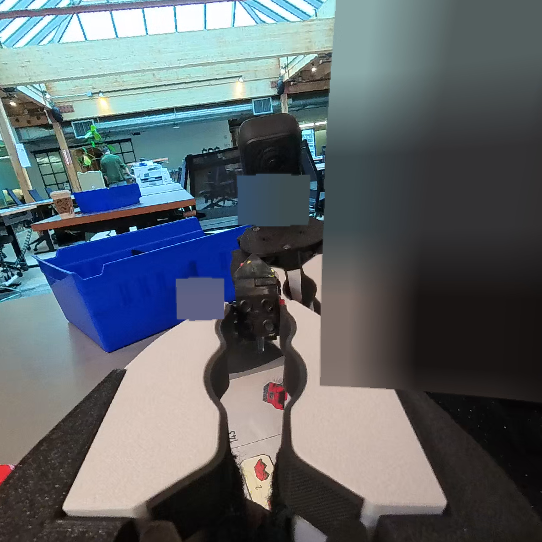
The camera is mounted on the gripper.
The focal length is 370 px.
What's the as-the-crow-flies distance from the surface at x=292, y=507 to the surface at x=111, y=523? 0.035m
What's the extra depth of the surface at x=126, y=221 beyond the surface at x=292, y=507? I'd say 1.741m.
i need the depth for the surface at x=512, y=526 Looks like 0.056m.
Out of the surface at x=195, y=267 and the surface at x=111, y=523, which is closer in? The surface at x=111, y=523 is nearer the lens.
